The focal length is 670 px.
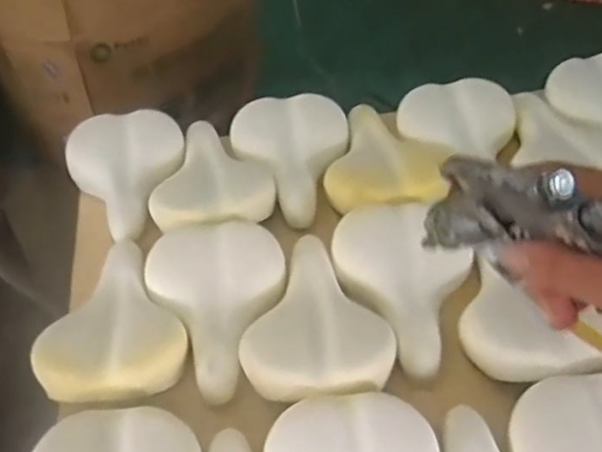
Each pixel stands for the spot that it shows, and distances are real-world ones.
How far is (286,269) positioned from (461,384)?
0.881ft

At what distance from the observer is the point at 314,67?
5.622ft

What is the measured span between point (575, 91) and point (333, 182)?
16.86 inches

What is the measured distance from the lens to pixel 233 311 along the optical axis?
33.64 inches

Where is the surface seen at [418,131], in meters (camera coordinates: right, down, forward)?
(0.186, -0.153, 1.078)

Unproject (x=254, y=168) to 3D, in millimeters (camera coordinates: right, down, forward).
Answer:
(-72, -90, 1022)

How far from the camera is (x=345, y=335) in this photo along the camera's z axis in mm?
814

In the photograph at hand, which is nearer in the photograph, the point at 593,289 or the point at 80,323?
the point at 593,289

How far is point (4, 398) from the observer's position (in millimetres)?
1242

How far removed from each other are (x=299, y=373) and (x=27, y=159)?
1371 millimetres

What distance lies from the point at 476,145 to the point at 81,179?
62.8 cm

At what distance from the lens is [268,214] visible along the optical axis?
99.5cm

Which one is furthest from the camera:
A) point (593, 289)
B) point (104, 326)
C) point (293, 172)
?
point (293, 172)

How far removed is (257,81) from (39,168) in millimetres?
666

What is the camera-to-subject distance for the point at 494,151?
106.6cm

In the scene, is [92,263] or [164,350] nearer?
[164,350]

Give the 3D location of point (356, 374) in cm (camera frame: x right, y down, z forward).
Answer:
(6.3, 17.1, 78.7)

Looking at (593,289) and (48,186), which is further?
(48,186)

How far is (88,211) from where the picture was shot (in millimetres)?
1029

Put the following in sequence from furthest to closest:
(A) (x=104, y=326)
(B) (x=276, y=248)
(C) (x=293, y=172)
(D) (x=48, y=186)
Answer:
(D) (x=48, y=186) → (C) (x=293, y=172) → (B) (x=276, y=248) → (A) (x=104, y=326)

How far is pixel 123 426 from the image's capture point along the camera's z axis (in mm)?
731

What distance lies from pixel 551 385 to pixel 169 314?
46.7 centimetres

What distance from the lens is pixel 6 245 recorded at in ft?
4.24
